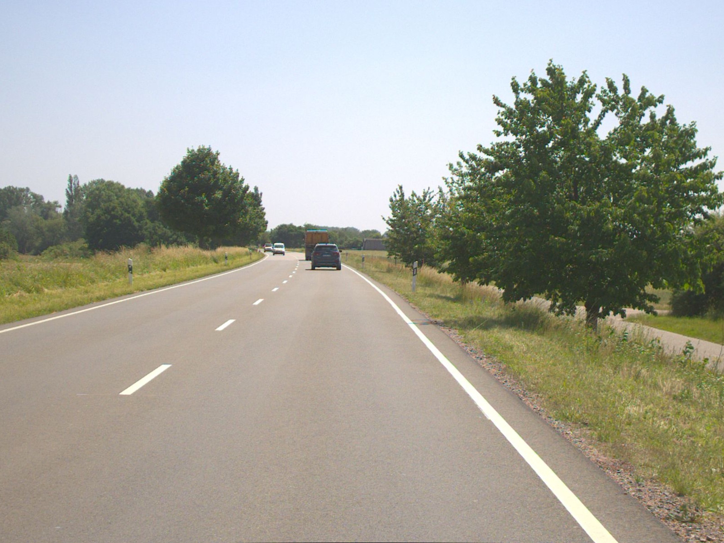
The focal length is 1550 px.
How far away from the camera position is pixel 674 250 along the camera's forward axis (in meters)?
30.3

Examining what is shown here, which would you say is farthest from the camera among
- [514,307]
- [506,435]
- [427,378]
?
[514,307]

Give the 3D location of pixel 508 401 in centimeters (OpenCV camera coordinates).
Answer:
(143, 126, 1514)

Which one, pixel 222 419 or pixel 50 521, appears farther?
pixel 222 419

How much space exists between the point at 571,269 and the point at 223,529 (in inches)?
963

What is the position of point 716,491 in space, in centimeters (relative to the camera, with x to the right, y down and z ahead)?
(230, 141, 1005)

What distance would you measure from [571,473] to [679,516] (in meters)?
1.45

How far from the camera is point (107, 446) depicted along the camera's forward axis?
11.6m

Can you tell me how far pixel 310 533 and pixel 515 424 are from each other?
5.22 meters

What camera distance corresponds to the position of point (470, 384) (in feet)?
55.4

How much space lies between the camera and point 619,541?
8.00 m

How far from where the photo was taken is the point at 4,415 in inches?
536

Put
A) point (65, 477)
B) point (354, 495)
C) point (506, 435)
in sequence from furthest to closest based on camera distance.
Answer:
point (506, 435)
point (65, 477)
point (354, 495)

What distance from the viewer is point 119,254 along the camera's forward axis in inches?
2376

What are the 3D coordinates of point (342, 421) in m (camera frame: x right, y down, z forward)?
(-0.17, 1.29, 13.38)

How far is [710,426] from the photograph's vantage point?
14.8m

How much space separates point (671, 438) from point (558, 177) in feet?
59.5

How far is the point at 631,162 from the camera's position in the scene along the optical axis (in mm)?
31518

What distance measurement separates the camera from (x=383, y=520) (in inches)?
336

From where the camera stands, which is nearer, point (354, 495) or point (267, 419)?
point (354, 495)

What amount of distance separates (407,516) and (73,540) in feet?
6.24

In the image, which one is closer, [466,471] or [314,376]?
[466,471]

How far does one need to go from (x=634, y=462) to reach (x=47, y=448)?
14.1 feet
